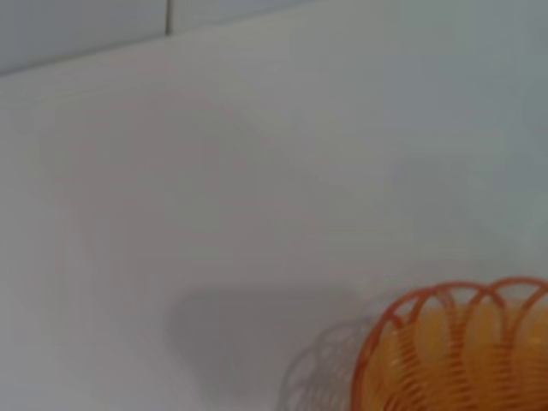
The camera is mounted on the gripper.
the surface at x=523, y=229/the surface at x=261, y=300 closer to camera	surface at x=261, y=300
the surface at x=470, y=89 camera distance (cm)	43
camera depth of the surface at x=379, y=357 (cm)	27
the surface at x=330, y=268 distance to camera (cm)	30
depth at the surface at x=385, y=200 (cm)	34
camera depth of the surface at x=207, y=220 (cm)	31
